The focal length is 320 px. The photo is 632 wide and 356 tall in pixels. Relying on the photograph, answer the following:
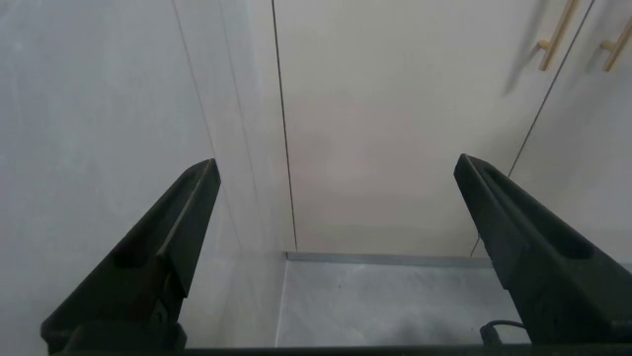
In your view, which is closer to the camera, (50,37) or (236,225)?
(50,37)

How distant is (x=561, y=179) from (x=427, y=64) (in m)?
0.346

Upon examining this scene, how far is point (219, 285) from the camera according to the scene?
33.5 centimetres

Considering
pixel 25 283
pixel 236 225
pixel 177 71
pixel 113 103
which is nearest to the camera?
pixel 25 283

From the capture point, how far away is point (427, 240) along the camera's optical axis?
706mm

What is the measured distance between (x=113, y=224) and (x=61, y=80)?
0.240 ft

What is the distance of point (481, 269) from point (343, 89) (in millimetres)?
625

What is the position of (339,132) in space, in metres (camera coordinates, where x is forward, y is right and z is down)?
(0.527, 0.039, -0.082)

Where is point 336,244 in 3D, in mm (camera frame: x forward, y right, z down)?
(725, 47, 142)

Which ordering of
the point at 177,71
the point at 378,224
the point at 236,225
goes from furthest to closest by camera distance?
1. the point at 378,224
2. the point at 236,225
3. the point at 177,71

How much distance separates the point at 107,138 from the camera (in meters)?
0.159

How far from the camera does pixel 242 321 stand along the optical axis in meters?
0.428

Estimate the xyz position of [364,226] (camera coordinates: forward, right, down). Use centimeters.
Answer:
(68.0, 10.5, 9.5)

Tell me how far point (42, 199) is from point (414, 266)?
813 mm

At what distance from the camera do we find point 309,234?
70.5cm

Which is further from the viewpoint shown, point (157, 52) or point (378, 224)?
point (378, 224)

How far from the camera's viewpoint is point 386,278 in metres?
0.801

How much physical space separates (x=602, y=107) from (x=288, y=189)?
51.8 centimetres

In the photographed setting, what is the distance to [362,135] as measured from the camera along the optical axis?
530mm

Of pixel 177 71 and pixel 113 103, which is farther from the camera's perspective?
pixel 177 71

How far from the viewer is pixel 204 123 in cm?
27.5

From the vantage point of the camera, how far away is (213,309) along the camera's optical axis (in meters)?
0.321

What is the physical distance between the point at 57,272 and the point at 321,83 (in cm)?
40.1
